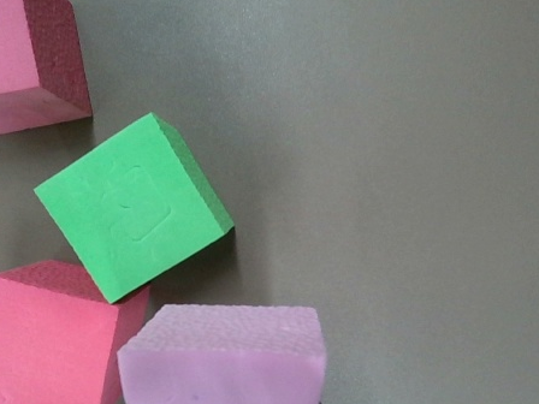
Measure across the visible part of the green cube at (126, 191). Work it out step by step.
Physical size ≈ 6.0 cm
Edges: (96, 146), (175, 264)
Size in pixels = √((175 − 96)² + (264 − 146)²) = 142 px
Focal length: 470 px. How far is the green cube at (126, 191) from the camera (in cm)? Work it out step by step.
Distance from the camera = focal length × physical size ÷ size in pixels = 470 × 6.0 ÷ 142 = 19.9 cm
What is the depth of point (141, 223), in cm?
20.0
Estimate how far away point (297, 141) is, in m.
0.254
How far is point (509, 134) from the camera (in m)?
0.252
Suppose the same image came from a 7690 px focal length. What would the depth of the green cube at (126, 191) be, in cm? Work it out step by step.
Distance from the camera = focal length × physical size ÷ size in pixels = 7690 × 6.0 ÷ 142 = 324.9 cm
